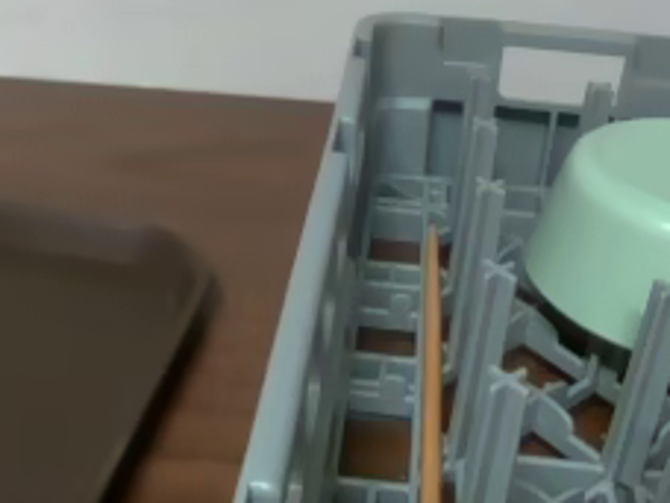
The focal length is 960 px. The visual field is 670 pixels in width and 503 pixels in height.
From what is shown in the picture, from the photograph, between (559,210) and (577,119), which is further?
(577,119)

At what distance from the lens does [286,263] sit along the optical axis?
1.501 ft

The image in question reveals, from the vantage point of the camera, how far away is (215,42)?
60.6 cm

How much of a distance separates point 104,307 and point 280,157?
0.173 m

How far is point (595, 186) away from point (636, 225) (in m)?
0.024

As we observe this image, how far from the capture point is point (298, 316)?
0.812 feet

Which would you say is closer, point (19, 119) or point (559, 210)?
point (559, 210)

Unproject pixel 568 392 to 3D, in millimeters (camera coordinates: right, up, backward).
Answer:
(86, -52, -352)

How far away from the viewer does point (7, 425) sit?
0.348 m

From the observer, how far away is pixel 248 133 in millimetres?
573

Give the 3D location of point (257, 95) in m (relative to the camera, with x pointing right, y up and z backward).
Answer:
(-0.051, 0.102, -0.622)

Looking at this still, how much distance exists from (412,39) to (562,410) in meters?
0.207

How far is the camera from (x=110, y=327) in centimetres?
40.2

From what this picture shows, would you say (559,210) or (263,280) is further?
(263,280)

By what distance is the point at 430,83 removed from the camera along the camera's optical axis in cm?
47.5

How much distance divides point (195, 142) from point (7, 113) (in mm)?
121

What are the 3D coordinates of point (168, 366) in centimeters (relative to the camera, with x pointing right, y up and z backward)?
(-6.5, -4.5, -37.6)

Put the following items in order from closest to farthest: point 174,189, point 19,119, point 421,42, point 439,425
point 439,425 < point 421,42 < point 174,189 < point 19,119

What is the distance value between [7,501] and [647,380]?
0.213 meters

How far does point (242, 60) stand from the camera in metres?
0.611

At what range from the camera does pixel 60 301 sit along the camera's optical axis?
0.414 metres

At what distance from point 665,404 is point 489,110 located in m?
0.197

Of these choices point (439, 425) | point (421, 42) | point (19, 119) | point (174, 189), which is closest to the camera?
point (439, 425)
